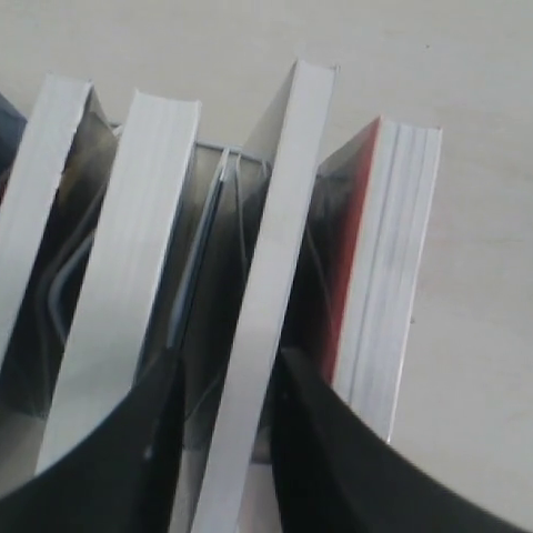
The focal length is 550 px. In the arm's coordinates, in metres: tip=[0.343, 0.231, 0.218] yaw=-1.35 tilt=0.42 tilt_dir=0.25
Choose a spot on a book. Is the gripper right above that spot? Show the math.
Book: pixel (151, 167)
Where the gripper would land: (232, 378)
Gap right in the image ≈ -0.020 m
Gap up in the image ≈ 0.052 m
Image right, in the arm's axes = (cos(yaw), sin(yaw)) = (cos(-1.35), sin(-1.35)) = (0.219, -0.976)
Image up, in the arm's axes = (-sin(yaw), cos(yaw)) = (0.976, 0.219)
Move = gap right × image right + gap up × image up = -0.020 × (0.219, -0.976) + 0.052 × (0.976, 0.219) = (0.046, 0.031) m
New position = tip + move = (0.343, 0.231) + (0.046, 0.031) = (0.389, 0.262) m
Distance to move = √(0.046² + 0.031²) = 0.055 m
Lined up (within 0.02 m)? 0.055 ≥ 0.02, so no
